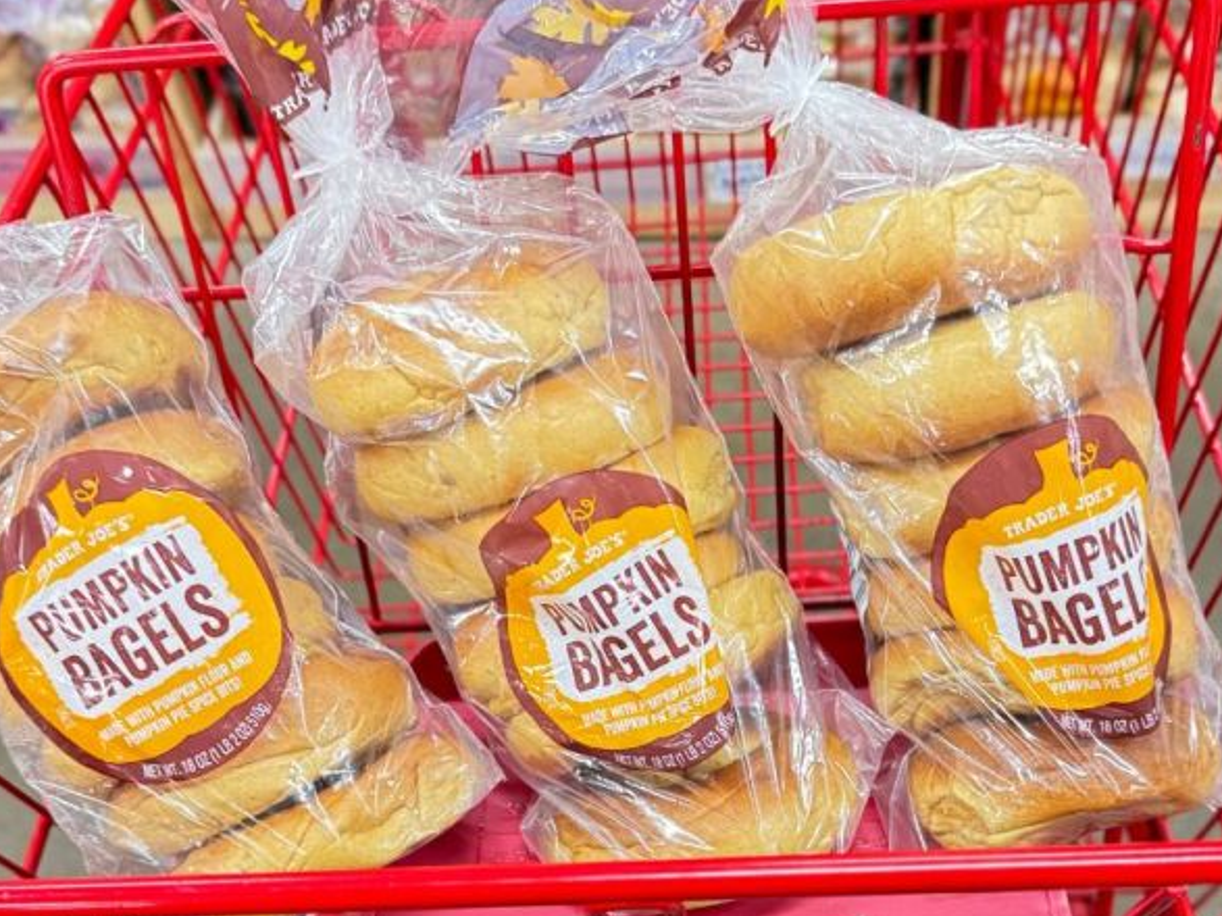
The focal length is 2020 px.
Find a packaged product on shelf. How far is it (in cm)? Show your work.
Position in the image: (987, 471)
Endpoints: (856, 90), (1106, 827)
Size in the image = sqrt((1106 - 856)^2 + (827 - 90)^2) = 778 px
Actual size: about 21.9 cm
Distance = focal length * actual size / size in the image = 2020 * 21.9 / 778 = 56.9 cm
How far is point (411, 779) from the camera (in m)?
0.602
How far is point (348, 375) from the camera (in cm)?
57.0
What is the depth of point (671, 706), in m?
0.572
